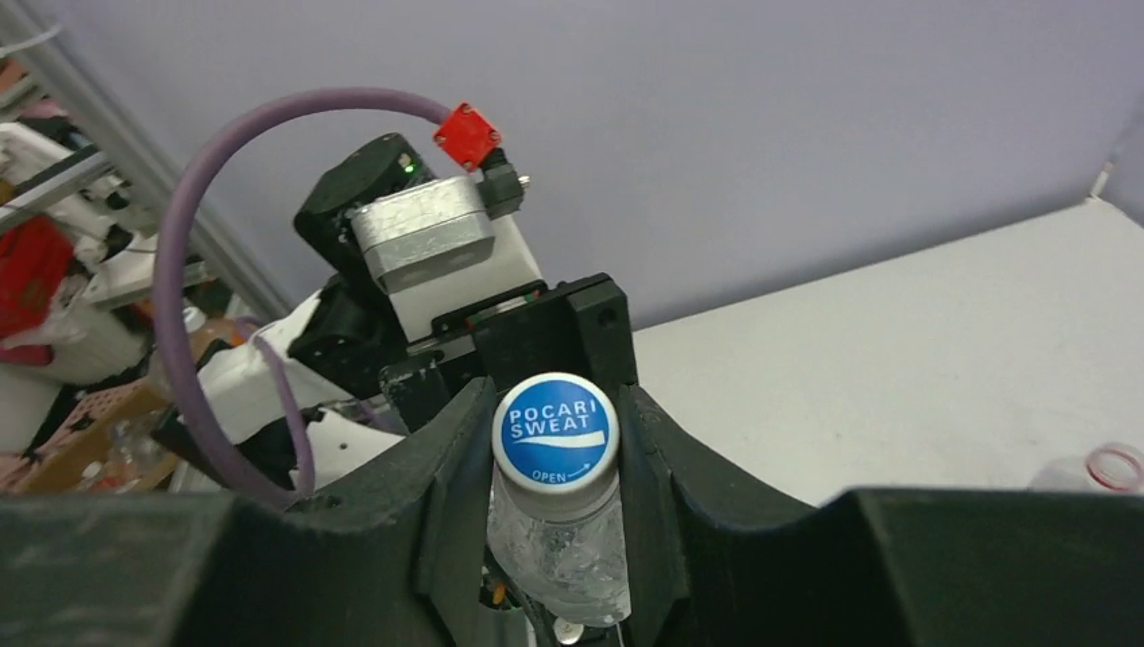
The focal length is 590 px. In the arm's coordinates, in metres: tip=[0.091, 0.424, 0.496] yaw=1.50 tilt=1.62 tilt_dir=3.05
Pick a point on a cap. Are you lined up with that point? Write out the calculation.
Cap: pixel (553, 429)
Going straight down, the gripper lands: below the image
Offset right in the image ≈ 0.002 m
Offset up in the image ≈ -0.016 m (as if seen from straight overhead; perspective puts the point's pixel above the landing spot)
Image right, in the arm's axes = (cos(yaw), sin(yaw)) = (cos(1.50), sin(1.50)) = (0.071, 0.997)
Image up, in the arm's axes = (-sin(yaw), cos(yaw)) = (-0.997, 0.071)
Move = offset right · image right + offset up · image up = 0.002 · (0.071, 0.997) + (-0.016) · (-0.997, 0.071) = (0.016, 0.001) m
New position = tip + move = (0.091, 0.424) + (0.016, 0.001) = (0.107, 0.425) m
Distance to move = √(0.016² + 0.001²) = 0.016 m
Lined up (within 0.02 m)? 0.016 < 0.02, so yes
